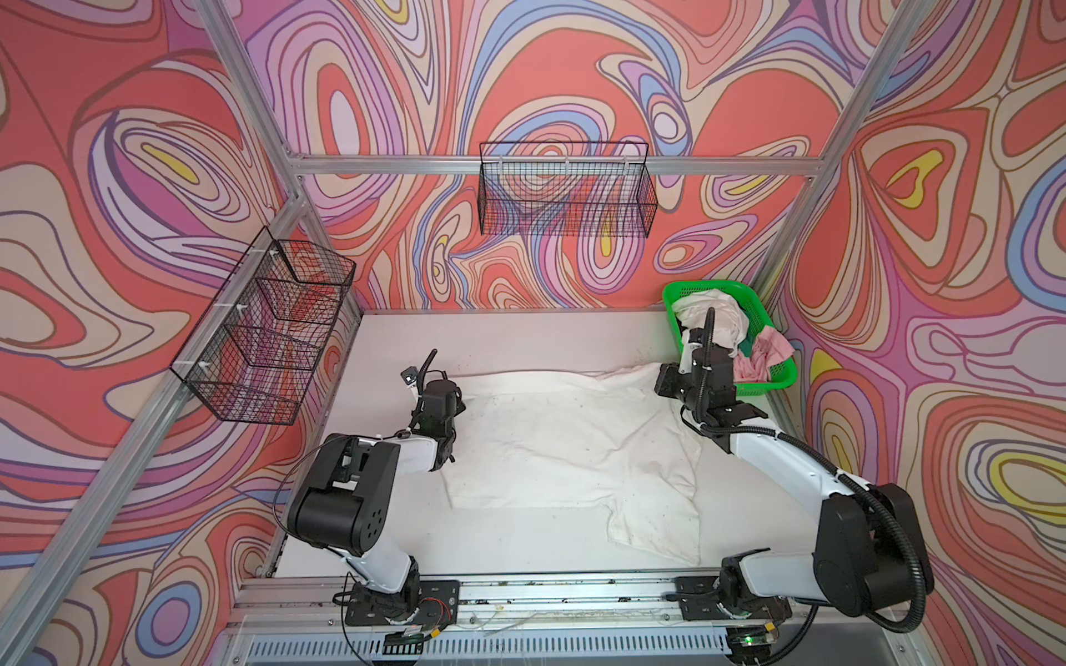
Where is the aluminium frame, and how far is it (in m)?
(815, 168), 0.937 m
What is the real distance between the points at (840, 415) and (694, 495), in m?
0.375
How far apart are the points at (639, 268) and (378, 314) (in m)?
0.809
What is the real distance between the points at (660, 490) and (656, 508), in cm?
3.8
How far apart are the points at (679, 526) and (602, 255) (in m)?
0.713
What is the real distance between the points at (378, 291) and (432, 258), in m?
0.214
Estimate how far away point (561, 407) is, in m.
1.016
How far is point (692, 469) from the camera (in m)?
0.910
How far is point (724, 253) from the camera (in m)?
1.143
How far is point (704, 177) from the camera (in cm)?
98.8
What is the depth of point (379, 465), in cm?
49.2
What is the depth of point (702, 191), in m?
1.014
